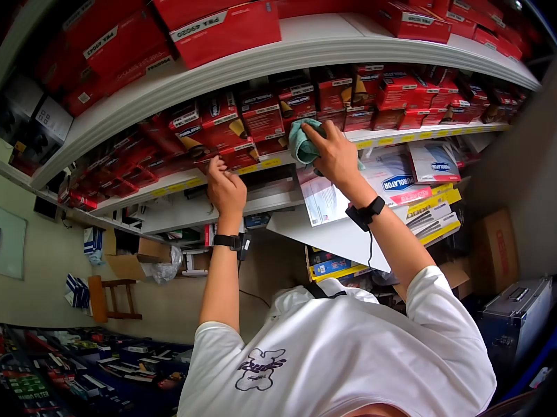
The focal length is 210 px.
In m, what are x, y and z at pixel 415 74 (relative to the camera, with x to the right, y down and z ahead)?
(0.333, -0.313, 0.356)

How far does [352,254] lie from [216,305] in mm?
625

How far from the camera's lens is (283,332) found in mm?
329

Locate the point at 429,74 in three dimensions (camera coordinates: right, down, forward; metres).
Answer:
(0.362, -0.311, 0.335)

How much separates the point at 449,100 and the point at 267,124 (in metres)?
0.498

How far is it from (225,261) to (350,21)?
0.536m

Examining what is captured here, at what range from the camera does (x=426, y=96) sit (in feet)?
1.192

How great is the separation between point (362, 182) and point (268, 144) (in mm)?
232

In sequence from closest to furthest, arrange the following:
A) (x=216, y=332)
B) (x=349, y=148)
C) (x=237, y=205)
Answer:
(x=216, y=332) → (x=349, y=148) → (x=237, y=205)

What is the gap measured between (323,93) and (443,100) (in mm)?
347

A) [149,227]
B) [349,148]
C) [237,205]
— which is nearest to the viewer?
[349,148]

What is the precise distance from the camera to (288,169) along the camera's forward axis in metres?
0.737

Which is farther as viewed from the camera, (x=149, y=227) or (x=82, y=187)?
(x=149, y=227)

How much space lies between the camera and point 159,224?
90.3cm

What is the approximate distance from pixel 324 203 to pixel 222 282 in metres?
0.465

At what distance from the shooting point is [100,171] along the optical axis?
40.3cm

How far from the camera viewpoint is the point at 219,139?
1.348 ft

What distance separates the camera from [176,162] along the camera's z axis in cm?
49.2

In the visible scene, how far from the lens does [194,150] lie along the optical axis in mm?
438

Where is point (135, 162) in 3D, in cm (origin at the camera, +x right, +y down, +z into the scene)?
(-36.0, -11.3, 44.2)

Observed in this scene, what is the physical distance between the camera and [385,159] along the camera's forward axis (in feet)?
2.645

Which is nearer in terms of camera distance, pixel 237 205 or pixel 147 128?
pixel 147 128
